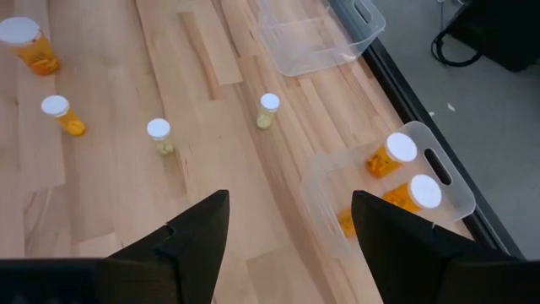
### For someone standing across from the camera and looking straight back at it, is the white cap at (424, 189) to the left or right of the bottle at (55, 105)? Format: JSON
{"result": "left"}

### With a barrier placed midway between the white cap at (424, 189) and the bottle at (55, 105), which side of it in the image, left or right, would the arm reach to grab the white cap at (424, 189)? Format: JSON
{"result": "right"}

